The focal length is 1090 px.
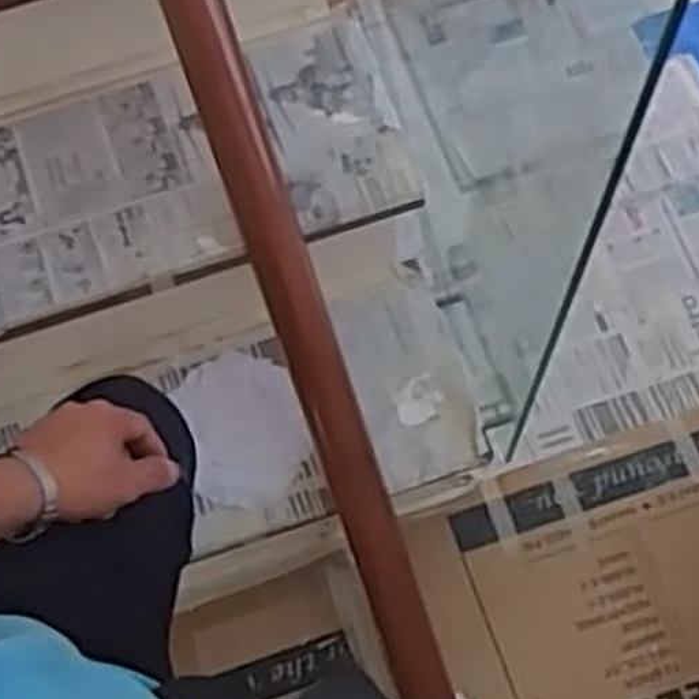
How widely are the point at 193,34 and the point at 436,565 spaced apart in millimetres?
755

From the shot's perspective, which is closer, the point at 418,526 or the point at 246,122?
the point at 246,122

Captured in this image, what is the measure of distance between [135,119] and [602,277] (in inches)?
44.38

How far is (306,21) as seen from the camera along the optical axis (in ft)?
4.275

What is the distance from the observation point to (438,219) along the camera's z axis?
2464 mm

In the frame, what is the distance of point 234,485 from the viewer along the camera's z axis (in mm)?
1298

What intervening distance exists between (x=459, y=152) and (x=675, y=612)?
138.4 cm

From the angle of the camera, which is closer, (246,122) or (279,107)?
(246,122)

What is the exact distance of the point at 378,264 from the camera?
1.402m

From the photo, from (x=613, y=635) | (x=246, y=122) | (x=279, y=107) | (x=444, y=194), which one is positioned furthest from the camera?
(x=444, y=194)

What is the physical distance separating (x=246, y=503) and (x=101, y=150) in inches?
17.39

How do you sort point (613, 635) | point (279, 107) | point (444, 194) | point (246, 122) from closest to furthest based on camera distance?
point (246, 122)
point (279, 107)
point (613, 635)
point (444, 194)

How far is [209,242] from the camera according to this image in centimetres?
120.3

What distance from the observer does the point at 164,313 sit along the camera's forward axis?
1.375 metres

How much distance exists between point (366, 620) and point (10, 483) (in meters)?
0.881

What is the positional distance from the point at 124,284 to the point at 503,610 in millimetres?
663

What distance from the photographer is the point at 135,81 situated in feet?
4.201

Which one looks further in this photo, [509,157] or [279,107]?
[509,157]

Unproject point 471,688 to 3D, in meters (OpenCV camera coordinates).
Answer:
(0.159, 0.442, 1.407)

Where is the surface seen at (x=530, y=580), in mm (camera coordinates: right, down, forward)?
(242, 310, 1452)

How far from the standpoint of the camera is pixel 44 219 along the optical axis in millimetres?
1216

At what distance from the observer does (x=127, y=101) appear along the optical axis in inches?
49.81

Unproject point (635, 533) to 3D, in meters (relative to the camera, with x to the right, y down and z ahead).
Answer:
(0.385, 0.247, 1.466)
